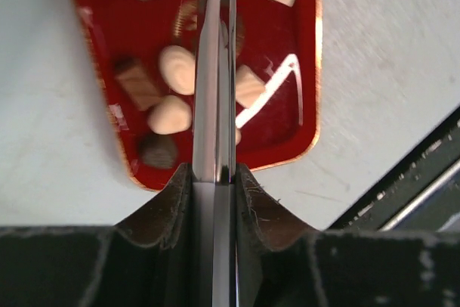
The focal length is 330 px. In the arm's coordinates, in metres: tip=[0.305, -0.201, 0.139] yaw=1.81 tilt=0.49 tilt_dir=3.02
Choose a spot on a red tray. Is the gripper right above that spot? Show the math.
Red tray: pixel (131, 27)
Going straight down, the gripper lands at: (188, 93)
Offset right in the picture ≈ -0.039 m
Offset up in the picture ≈ 0.049 m
Picture right, in the arm's axes = (cos(yaw), sin(yaw)) = (cos(1.81), sin(1.81)) = (-0.237, 0.972)
Picture up, in the arm's axes = (-sin(yaw), cos(yaw)) = (-0.972, -0.237)
Move = offset right × picture right + offset up × picture up = -0.039 × (-0.237, 0.972) + 0.049 × (-0.972, -0.237) = (-0.038, -0.050) m
Target = tip + move = (0.305, -0.201) + (-0.038, -0.050) = (0.267, -0.251) m
Length of the move = √((-0.038)² + (-0.050)²) = 0.063 m
Lined up (within 0.02 m)? 0.063 ≥ 0.02, so no
